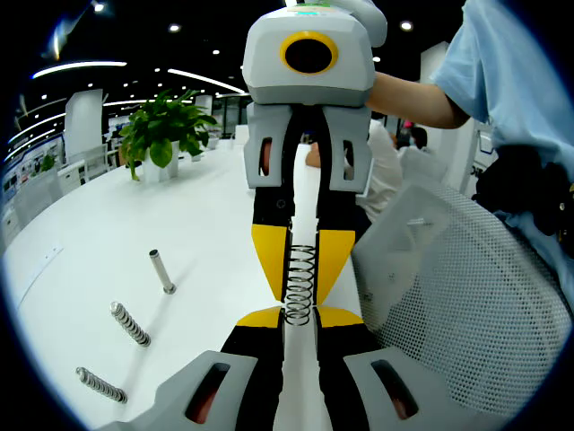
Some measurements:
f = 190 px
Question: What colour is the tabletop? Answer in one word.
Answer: White

Question: Say the depth of the point at 255,111. Report lengths in cm.
Answer: approx. 11.4 centimeters

Question: Tell me the distance between the bare pin located at 162,272 and the point at 439,186. Report lengths in cm.
Answer: approx. 34.8 centimeters

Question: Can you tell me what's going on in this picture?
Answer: Two grippers with yellow and black tips meet around a coiled spring beside a white table holding small metal parts and a leafy plant, in a bright office with people nearby.

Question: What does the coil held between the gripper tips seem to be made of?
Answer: Metal wire

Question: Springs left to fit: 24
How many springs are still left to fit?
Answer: There are 24 springs left to fit.

Question: In terms of distance from the camera, does the bare pin located at 162,272 exceed the point at 221,101? (yes/no)
Answer: no

